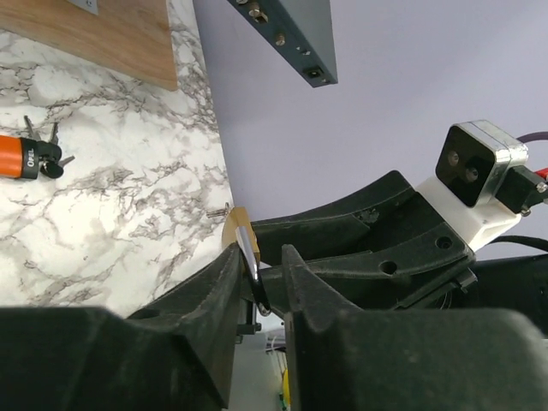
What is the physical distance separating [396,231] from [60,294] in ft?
1.31

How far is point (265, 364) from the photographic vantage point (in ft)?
2.87

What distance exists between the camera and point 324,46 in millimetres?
478

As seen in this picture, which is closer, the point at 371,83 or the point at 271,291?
the point at 271,291

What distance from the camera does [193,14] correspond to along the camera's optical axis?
739mm

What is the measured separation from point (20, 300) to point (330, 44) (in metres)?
0.54

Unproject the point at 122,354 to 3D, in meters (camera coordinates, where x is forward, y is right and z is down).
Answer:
(0.044, -0.021, 0.019)

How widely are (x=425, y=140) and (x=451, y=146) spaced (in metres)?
0.52

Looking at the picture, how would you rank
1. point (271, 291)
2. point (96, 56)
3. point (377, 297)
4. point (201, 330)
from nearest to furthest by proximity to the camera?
point (201, 330) → point (271, 291) → point (377, 297) → point (96, 56)

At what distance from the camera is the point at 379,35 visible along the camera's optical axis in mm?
669

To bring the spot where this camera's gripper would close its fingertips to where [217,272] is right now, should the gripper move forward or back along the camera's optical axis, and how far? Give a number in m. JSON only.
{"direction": "back", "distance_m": 0.042}

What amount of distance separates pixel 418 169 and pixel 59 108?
64.2 centimetres

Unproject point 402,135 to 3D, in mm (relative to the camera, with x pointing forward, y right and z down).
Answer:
(698, 263, -154)

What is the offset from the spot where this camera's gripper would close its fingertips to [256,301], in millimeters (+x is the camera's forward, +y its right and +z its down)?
(19, -4, 27)

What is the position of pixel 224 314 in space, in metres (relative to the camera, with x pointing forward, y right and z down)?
(0.106, -0.016, 0.033)

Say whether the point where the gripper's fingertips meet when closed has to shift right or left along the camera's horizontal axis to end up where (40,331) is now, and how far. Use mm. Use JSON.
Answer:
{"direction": "left", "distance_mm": 16}

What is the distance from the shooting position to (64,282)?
40.9 cm

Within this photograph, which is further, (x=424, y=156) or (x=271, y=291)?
(x=424, y=156)

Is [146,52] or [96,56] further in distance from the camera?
[146,52]

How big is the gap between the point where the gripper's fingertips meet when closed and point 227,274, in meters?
0.04

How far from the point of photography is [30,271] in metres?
0.37

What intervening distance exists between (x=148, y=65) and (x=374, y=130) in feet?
1.51

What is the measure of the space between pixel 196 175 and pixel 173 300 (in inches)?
24.77

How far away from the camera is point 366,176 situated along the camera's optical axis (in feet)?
2.44

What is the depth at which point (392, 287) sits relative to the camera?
0.19 m

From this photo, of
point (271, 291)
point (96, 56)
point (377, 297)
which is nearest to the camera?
point (271, 291)

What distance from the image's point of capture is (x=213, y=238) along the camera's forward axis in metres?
0.72
